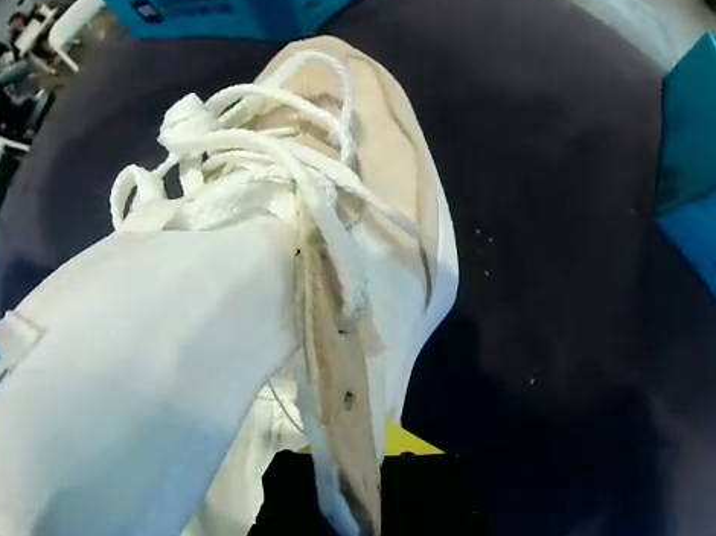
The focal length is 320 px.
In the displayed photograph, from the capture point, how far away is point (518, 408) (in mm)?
206

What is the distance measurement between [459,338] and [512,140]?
0.177 meters

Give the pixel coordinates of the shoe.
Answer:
[154,370]

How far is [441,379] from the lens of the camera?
217mm

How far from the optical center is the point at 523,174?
23.6cm

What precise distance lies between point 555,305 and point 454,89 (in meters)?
0.210

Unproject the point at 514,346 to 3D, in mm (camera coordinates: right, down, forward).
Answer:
(117, 57, 214)

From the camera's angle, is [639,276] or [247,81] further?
[247,81]

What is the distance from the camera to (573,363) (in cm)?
20.5

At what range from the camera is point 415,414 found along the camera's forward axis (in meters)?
0.214

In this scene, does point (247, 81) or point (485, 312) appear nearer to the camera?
point (485, 312)

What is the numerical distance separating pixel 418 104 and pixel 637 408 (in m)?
0.344

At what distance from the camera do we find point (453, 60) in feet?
0.864

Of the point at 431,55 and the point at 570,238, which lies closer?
the point at 570,238

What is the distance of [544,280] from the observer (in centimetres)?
22.0

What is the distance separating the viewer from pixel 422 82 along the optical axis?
0.856 ft

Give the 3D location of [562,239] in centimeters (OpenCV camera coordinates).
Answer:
(16.6, -2.7, 22.3)
